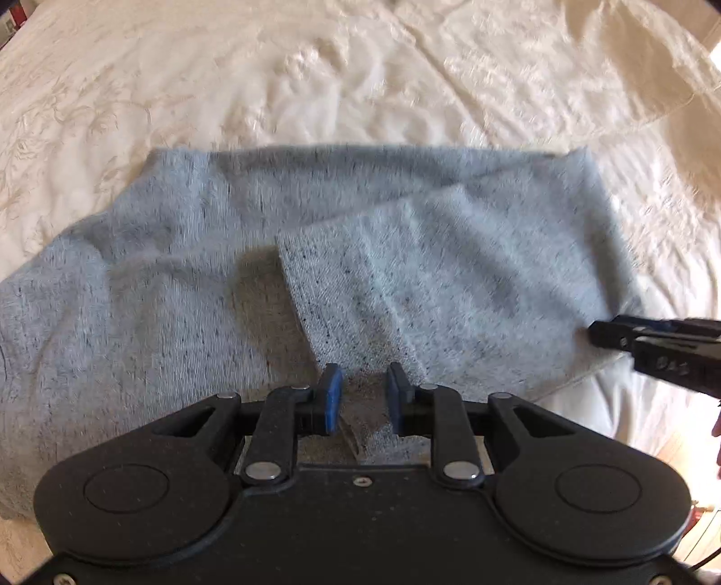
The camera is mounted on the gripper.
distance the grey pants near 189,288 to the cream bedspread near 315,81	20.4 centimetres
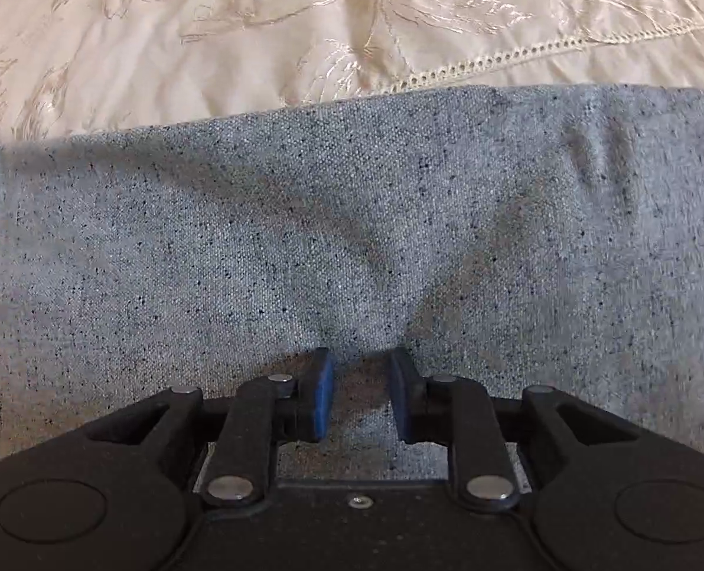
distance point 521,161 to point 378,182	5.7 centimetres
